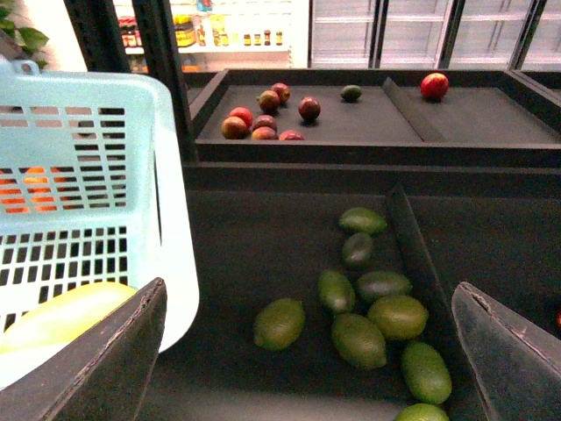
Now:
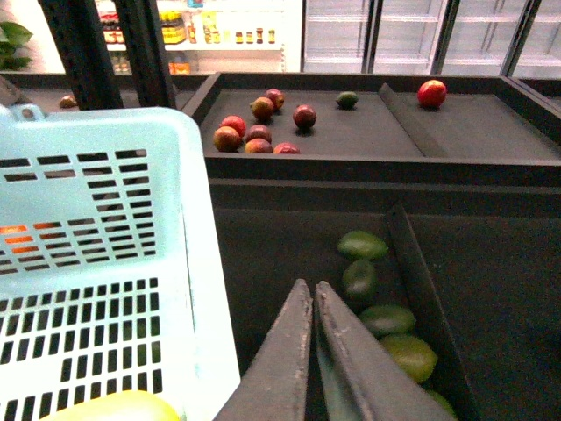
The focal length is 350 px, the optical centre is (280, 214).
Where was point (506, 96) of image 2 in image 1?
[508, 88]
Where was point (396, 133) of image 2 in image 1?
[398, 123]
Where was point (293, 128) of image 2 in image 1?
[298, 119]
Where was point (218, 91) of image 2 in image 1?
[227, 87]
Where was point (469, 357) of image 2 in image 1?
hidden
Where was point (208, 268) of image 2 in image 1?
moved
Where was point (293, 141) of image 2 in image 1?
[298, 130]
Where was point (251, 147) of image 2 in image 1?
[257, 135]
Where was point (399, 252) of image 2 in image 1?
[398, 227]
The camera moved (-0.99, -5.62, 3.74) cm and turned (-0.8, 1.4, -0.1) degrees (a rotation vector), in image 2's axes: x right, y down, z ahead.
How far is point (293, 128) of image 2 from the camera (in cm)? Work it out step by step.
Same point in image 1: (298, 119)
Lens distortion: small
Corrected for the turn = (298, 119) rotated by (0.8, -1.4, 0.1) degrees = (290, 114)
Disparity in y = 114 - 128 = -14 px
Pixels from centre = 114 - 214 = -100 px
Depth = (focal length · move down - pixels from centre · move ahead) / disparity = (350 · (-5.62) - (-100) · 3.74) / (-14) = (-1967 - (-374)) / (-14) = -1593 / (-14) = 113.8 cm
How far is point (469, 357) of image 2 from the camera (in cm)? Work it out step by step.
Same point in image 1: hidden, so can't triangulate
Depth ≈ 52.6 cm
